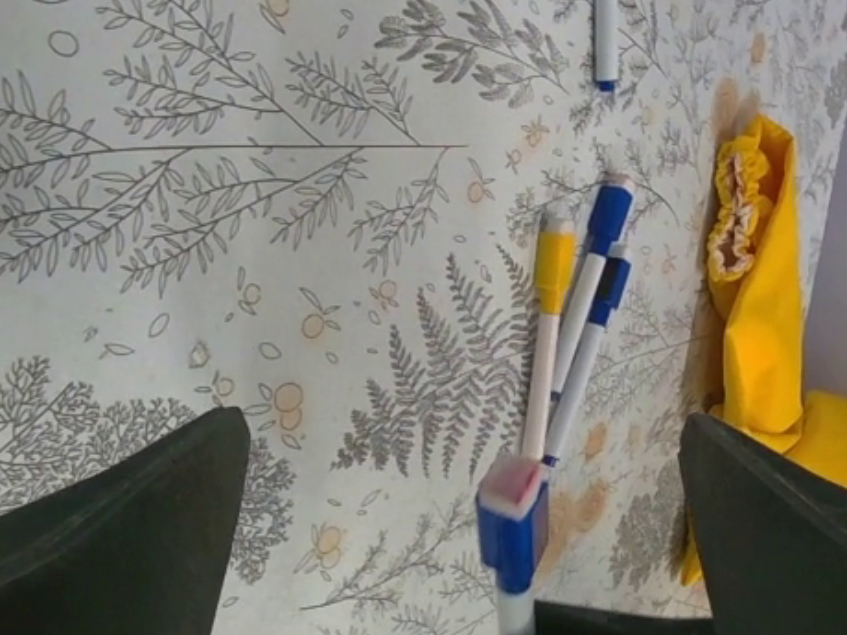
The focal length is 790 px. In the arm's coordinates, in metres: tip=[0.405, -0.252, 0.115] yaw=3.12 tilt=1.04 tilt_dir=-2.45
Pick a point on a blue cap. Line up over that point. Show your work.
Blue cap: at (510, 538)
Where the gripper would land: (157, 329)
Offset right in the picture ~ 0.012 m
Offset up in the picture ~ -0.028 m
Picture right, in the arm's axes = (cos(yaw), sin(yaw)) = (cos(3.12), sin(3.12)) = (-1.000, 0.022)
Picture up, in the arm's axes = (-sin(yaw), cos(yaw)) = (-0.022, -1.000)
Move = offset right * picture right + offset up * picture up = 0.012 * (-1.000, 0.022) + (-0.028) * (-0.022, -1.000) = (-0.011, 0.028) m
New position = tip + move = (0.405, -0.252) + (-0.011, 0.028) = (0.394, -0.224) m
Distance to move = sqrt((-0.011)**2 + 0.028**2) = 0.030 m
Lined up to begin with (within 0.02 m)? 0.030 >= 0.02, so no
